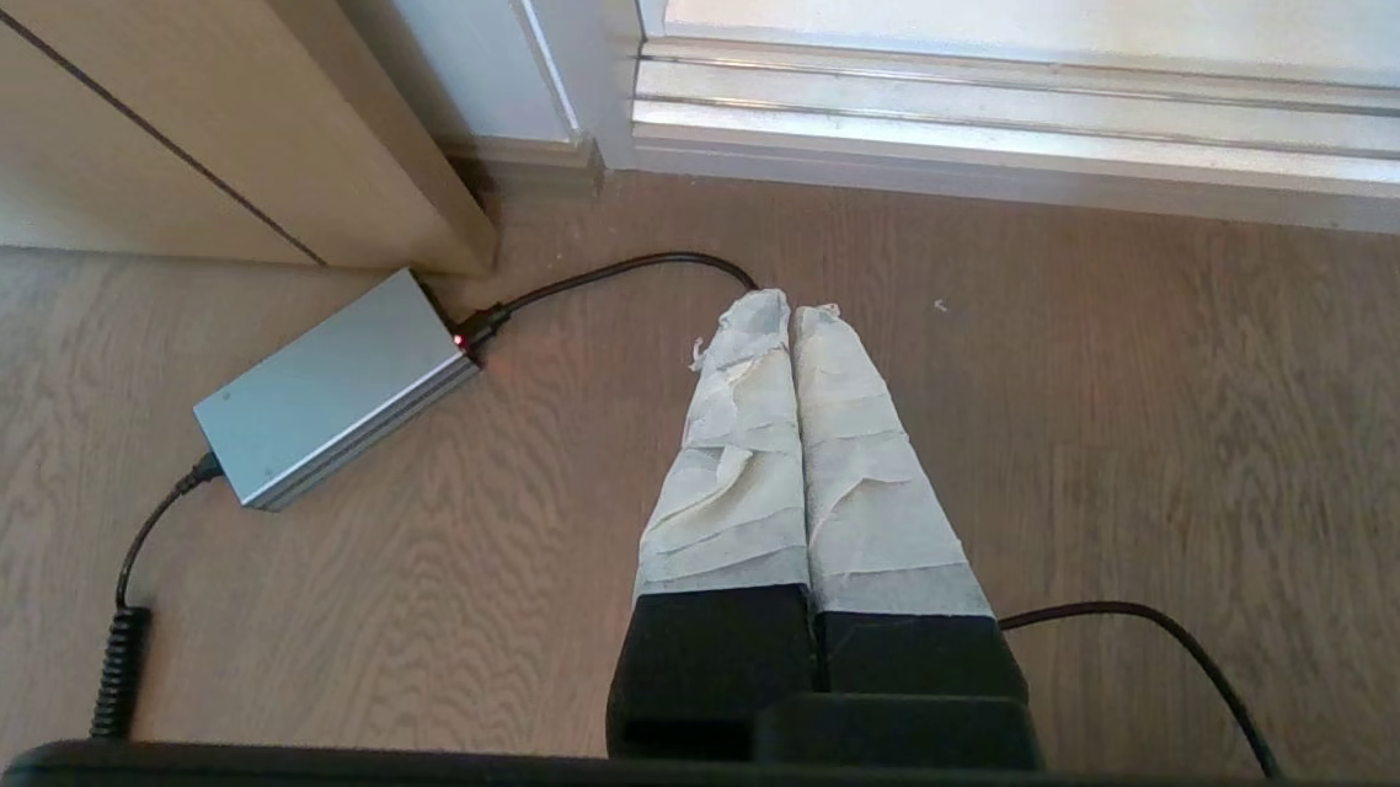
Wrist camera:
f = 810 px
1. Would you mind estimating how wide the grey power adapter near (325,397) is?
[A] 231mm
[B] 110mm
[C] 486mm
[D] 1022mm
B
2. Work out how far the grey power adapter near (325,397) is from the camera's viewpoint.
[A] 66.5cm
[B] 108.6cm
A
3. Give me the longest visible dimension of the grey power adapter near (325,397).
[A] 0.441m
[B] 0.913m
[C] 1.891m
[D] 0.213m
D
